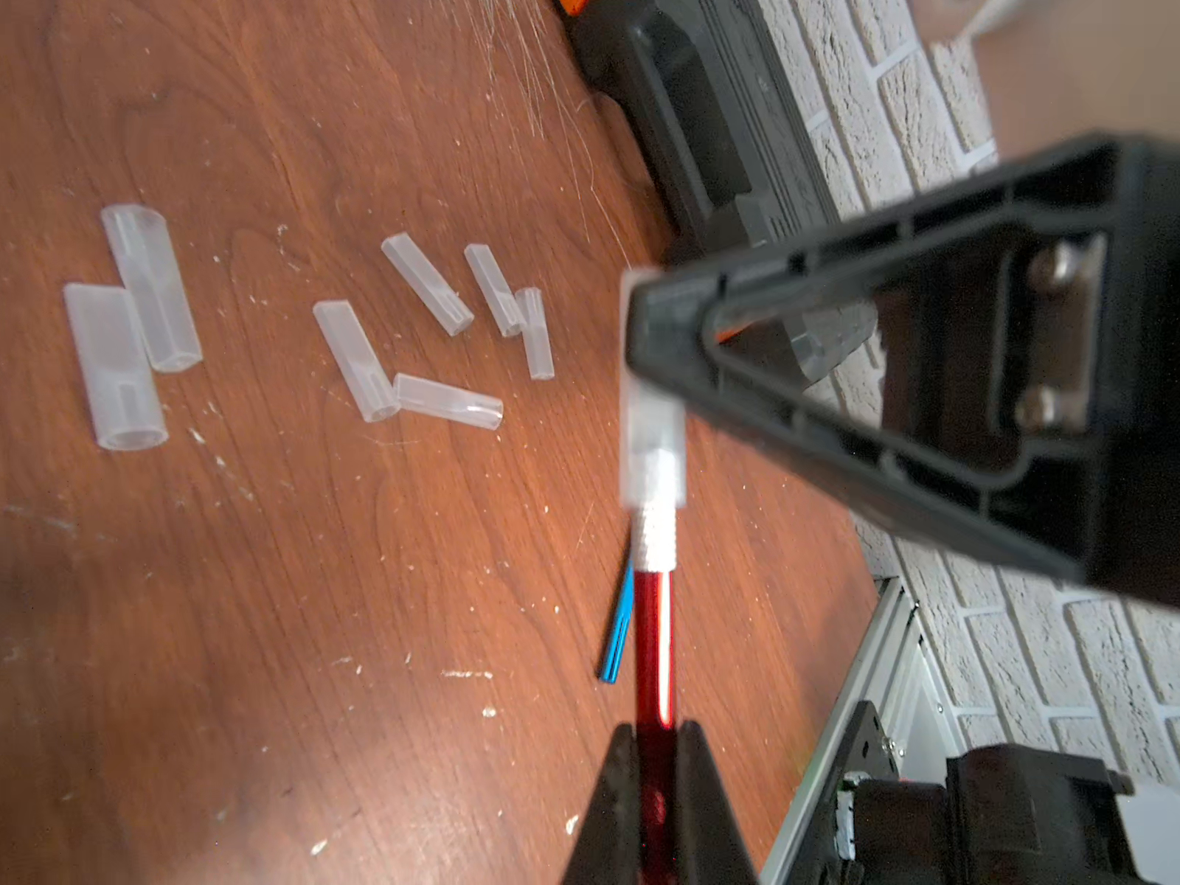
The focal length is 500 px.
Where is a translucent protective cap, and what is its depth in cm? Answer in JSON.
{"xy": [128, 422], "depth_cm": 12.3}
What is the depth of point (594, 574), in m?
0.239
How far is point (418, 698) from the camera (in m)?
0.166
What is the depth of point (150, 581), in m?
0.127
